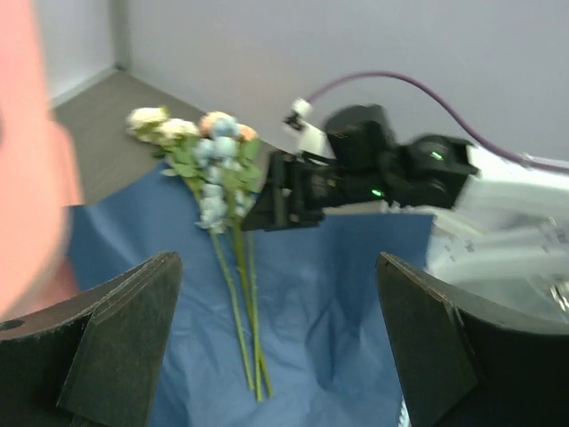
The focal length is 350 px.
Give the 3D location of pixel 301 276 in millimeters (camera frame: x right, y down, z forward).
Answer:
(29, 105, 608)

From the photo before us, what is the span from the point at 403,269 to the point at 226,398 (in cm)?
43.9

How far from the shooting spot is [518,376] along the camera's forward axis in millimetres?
60

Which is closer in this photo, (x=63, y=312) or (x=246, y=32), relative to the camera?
(x=63, y=312)

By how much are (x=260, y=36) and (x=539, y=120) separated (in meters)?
0.544

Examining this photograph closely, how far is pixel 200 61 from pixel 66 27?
0.265 metres

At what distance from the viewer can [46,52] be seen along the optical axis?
0.673m

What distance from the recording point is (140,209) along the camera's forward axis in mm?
591

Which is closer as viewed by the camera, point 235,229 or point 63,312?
point 63,312

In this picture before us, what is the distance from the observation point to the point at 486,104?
63.1 centimetres

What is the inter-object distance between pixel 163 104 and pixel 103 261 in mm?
454

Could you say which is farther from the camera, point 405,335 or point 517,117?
point 517,117

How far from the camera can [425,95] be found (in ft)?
2.171

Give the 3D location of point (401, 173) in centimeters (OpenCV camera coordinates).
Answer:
(12.7, -4.5, 38.1)

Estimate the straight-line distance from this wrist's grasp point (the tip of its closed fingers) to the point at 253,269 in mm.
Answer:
458

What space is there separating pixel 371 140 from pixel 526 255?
0.868 ft

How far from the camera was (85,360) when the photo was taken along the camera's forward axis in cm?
7.7

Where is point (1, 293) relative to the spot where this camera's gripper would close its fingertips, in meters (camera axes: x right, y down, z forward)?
(-0.123, 0.016, 0.004)

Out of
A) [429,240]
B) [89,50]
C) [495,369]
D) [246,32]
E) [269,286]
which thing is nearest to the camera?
[495,369]

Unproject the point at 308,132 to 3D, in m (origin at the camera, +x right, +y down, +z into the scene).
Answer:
(0.032, -0.111, 0.470)

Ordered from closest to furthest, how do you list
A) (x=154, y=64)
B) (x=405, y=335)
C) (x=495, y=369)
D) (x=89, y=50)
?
(x=495, y=369) < (x=405, y=335) < (x=89, y=50) < (x=154, y=64)

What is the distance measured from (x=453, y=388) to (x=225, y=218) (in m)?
0.559

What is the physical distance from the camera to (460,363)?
0.258 feet

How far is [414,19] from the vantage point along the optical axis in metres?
0.583

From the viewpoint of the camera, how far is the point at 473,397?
74mm

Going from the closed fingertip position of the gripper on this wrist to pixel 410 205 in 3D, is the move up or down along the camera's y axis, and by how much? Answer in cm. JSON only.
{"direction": "up", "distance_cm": 3.0}

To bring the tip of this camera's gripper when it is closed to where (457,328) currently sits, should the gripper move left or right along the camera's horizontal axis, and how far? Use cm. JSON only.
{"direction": "right", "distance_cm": 4.3}
